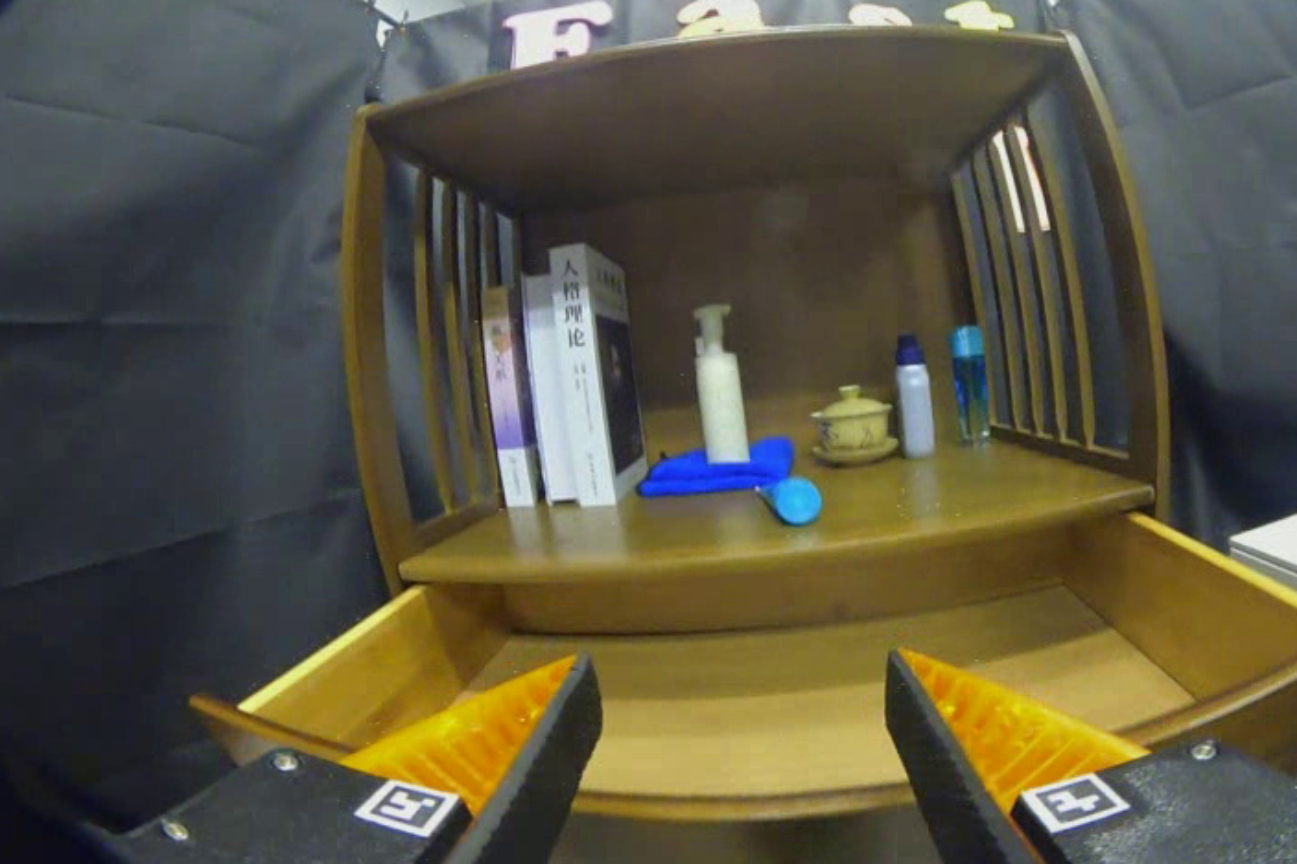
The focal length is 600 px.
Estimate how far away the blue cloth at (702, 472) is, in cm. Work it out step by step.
Actual size ≈ 14.7 cm
Edge pixels: (642, 482), (793, 457)
Size in pixels = √((793 - 642)² + (482 - 457)²) = 153 px
Depth = focal length · actual size / size in pixels = 600 · 14.7 / 153 = 57.6 cm
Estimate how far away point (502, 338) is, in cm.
53.6
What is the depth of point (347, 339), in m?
0.34
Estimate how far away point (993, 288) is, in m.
0.60
